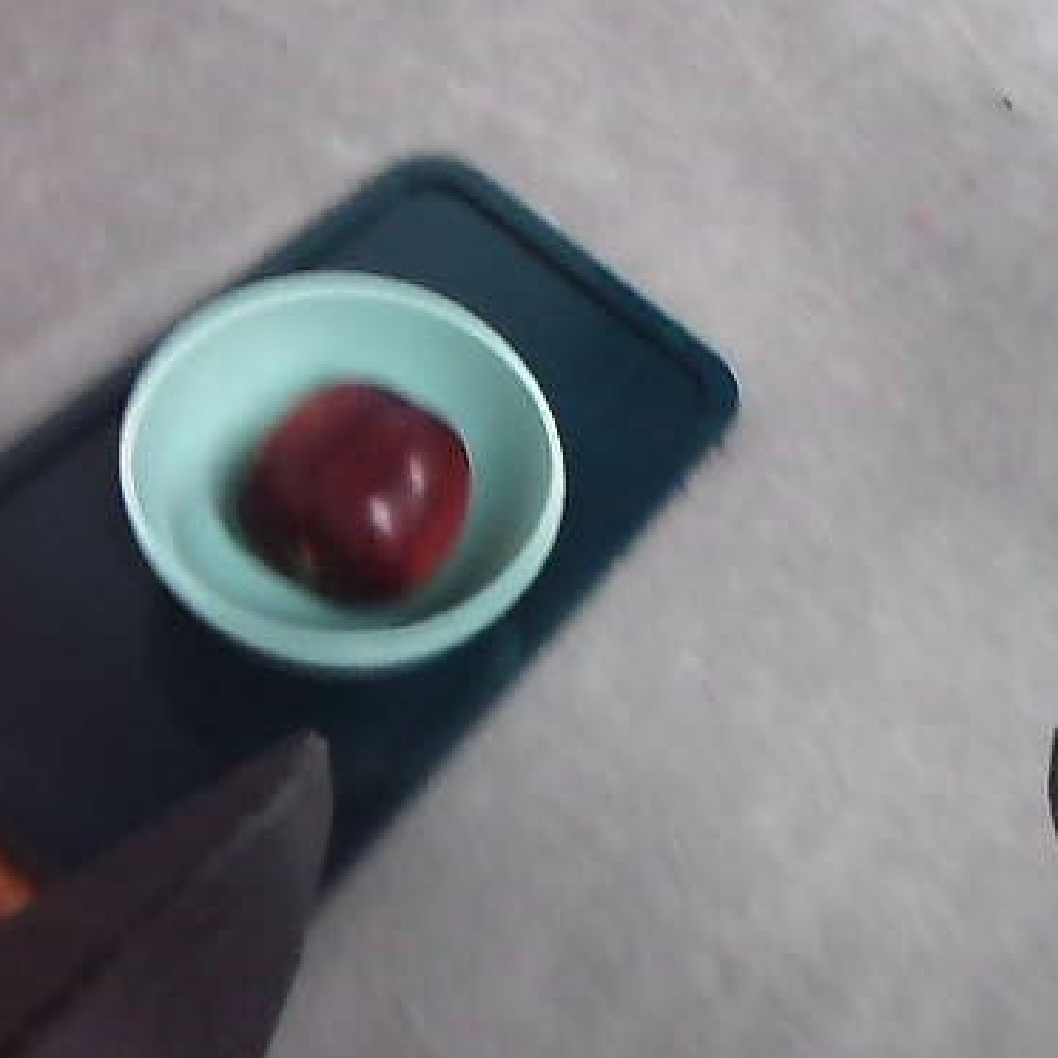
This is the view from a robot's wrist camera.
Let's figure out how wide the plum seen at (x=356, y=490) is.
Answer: 64 millimetres or so.
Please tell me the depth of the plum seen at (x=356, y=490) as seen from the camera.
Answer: Estimated at 372 millimetres.
